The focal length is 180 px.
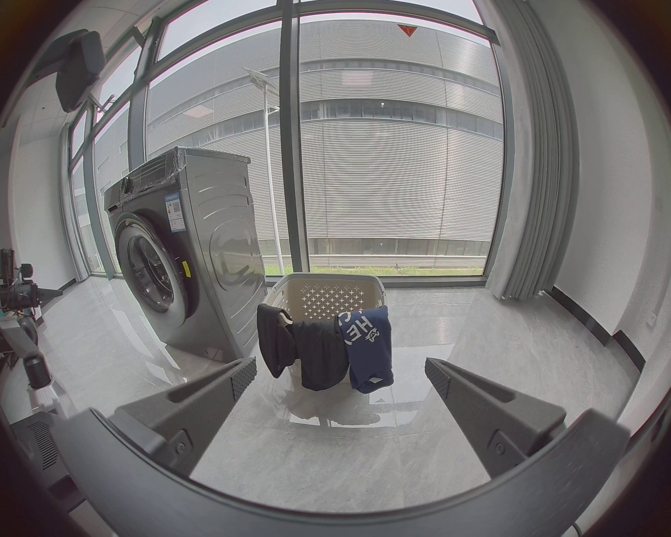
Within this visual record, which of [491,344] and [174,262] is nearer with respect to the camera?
[174,262]

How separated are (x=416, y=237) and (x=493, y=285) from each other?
671 millimetres

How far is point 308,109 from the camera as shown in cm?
88.4

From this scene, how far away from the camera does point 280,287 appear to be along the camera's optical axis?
0.668 m

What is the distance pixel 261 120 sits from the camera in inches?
35.29

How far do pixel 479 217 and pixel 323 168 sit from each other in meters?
1.155

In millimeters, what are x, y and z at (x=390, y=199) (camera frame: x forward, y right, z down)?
(1102, 350, -443)

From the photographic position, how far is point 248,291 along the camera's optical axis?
0.747m

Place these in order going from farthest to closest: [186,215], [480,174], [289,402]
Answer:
[480,174] > [289,402] > [186,215]

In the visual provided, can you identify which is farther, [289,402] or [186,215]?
[289,402]

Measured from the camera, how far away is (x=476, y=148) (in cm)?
88.7

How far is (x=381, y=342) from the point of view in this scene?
1.473 feet

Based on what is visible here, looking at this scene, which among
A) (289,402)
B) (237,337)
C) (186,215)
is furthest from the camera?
(237,337)

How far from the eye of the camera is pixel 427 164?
98.3 centimetres

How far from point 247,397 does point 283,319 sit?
1.289 feet

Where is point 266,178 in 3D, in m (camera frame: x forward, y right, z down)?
(1.067, -0.449, -0.581)

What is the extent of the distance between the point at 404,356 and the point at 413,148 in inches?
46.00

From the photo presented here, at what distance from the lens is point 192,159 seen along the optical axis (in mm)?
390

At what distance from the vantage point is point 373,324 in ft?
1.464

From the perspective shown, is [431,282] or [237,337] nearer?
[237,337]

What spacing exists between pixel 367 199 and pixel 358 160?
25.3 cm

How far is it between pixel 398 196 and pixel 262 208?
2.985ft

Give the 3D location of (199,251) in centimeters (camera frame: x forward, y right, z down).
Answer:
(46.8, -41.0, -5.0)
